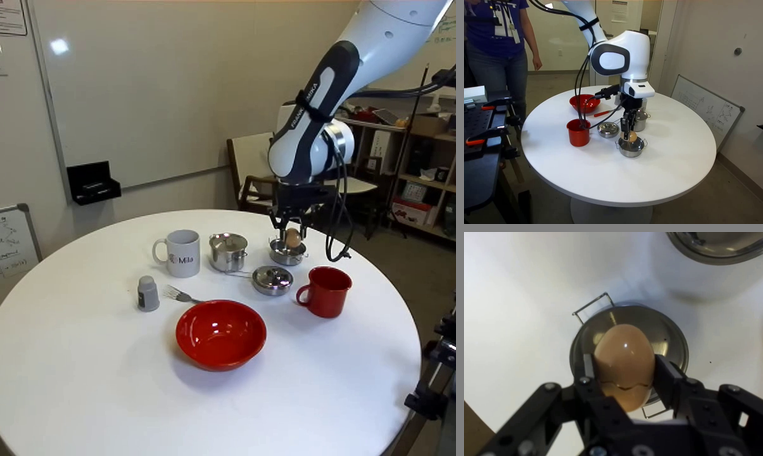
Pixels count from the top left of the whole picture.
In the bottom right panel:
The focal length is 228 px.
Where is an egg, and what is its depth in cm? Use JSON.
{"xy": [625, 353], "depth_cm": 15.4}
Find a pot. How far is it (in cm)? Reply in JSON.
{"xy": [669, 339], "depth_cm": 19.4}
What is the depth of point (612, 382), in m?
0.158
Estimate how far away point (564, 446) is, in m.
0.319
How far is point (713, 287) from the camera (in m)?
0.208
